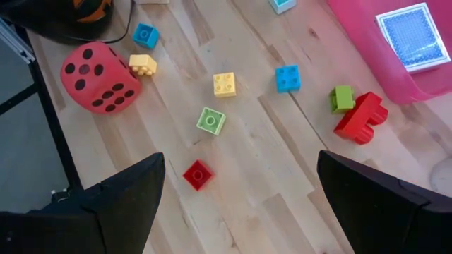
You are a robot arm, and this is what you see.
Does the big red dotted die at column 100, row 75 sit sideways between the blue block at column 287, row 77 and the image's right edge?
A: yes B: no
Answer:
B
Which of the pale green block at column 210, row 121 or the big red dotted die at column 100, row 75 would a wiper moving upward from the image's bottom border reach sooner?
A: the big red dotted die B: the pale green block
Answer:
B
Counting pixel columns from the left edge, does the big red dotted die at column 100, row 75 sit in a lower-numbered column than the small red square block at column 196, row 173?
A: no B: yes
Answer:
B
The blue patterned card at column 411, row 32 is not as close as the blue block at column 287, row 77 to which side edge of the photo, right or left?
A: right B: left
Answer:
B
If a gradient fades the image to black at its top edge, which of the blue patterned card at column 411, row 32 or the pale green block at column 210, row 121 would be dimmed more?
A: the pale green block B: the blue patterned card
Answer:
B
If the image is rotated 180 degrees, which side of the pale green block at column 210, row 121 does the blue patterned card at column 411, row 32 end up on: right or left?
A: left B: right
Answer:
A
